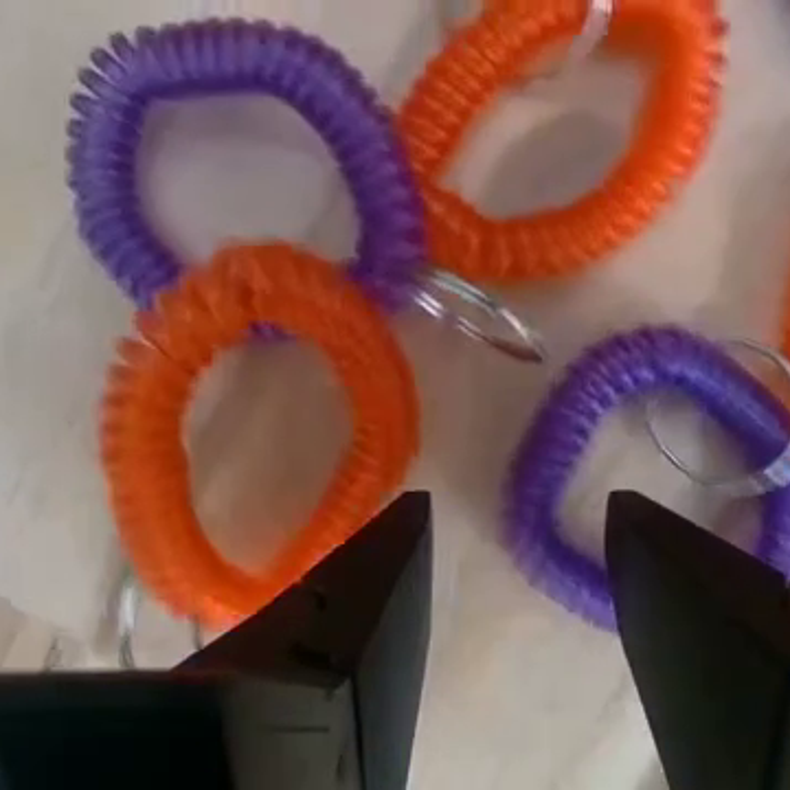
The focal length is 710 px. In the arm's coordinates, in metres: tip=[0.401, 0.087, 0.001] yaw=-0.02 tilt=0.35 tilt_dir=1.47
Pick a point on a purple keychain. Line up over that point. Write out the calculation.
Purple keychain: pixel (659, 475)
Spot straight below the gripper: (529, 513)
Offset right in the image ≈ 0.023 m
Offset up in the image ≈ 0.005 m
Image right, in the arm's axes = (cos(yaw), sin(yaw)) = (cos(-0.02), sin(-0.02)) = (1.000, -0.020)
Image up, in the arm's axes = (-sin(yaw), cos(yaw)) = (0.020, 1.000)
Move = offset right × image right + offset up × image up = 0.023 × (1.000, -0.020) + 0.005 × (0.020, 1.000) = (0.023, 0.005) m
Target = tip + move = (0.401, 0.087) + (0.023, 0.005) = (0.424, 0.092) m
Length of the move = √(0.023² + 0.005²) = 0.024 m
Lined up to begin with (within 0.02 m)? 0.024 ≥ 0.02, so no
